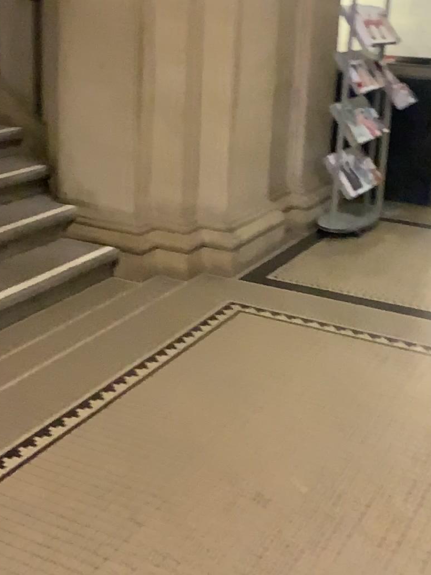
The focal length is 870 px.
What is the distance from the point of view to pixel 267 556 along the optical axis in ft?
8.09

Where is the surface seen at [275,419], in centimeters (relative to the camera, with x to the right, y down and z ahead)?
(21, 47, 321)

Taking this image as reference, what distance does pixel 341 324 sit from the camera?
13.5 feet

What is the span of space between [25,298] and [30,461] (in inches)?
51.5

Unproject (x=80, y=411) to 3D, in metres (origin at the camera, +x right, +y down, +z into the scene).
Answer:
(-0.48, 0.44, 3.16)

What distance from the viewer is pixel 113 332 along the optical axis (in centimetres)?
387

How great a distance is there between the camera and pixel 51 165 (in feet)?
15.6

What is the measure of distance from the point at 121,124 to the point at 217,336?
4.24 feet

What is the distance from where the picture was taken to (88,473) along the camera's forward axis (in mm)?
2786

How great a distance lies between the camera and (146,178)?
4.58m

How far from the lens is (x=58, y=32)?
4.39 metres

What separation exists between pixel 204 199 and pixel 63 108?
891mm

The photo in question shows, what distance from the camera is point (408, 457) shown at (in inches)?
119

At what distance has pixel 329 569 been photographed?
7.99 ft

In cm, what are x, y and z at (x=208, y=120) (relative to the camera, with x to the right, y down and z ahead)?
(-3, -87, 451)
